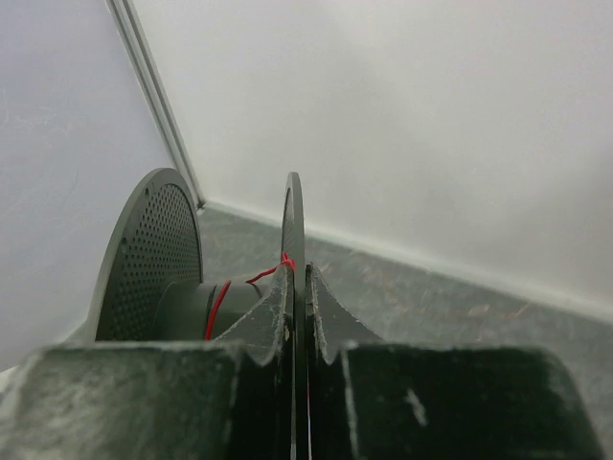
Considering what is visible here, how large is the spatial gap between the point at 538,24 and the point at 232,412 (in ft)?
1.70

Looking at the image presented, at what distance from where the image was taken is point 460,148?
0.54 meters

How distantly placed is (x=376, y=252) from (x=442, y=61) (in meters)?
0.35

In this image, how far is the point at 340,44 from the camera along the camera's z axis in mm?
524

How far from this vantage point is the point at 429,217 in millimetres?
639

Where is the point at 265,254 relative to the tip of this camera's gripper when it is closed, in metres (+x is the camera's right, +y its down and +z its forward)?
(-0.075, 0.029, 0.596)

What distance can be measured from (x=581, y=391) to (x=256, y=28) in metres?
0.69

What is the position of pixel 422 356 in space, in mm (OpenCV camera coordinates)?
(10, 11, 33)

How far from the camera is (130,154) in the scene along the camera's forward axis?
753mm

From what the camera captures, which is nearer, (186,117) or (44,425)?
(44,425)

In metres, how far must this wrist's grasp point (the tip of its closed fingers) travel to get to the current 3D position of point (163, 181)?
0.08

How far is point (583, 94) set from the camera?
42.6 cm

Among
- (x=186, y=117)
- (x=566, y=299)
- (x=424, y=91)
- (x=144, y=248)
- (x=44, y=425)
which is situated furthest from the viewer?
(x=186, y=117)

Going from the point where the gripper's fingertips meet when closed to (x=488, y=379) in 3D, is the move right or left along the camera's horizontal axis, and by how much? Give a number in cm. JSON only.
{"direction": "right", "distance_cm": 1.8}

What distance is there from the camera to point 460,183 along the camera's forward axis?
0.57m

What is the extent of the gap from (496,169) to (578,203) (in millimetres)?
115

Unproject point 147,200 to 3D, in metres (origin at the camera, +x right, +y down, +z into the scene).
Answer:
(-0.065, -0.012, 0.155)

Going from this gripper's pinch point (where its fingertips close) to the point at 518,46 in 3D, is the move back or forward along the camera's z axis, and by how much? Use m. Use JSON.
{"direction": "forward", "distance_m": 0.277}

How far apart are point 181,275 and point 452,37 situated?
44.3 cm

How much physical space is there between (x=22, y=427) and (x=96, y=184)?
776 mm

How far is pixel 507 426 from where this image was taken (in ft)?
0.10

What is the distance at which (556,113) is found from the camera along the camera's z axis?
0.45 m

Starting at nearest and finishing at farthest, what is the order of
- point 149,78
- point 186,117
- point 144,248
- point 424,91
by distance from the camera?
point 144,248 < point 424,91 < point 149,78 < point 186,117

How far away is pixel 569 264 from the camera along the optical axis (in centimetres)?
56.9

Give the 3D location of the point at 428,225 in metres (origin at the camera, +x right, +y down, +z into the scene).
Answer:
(0.215, -0.008, 0.652)

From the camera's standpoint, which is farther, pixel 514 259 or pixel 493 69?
pixel 514 259
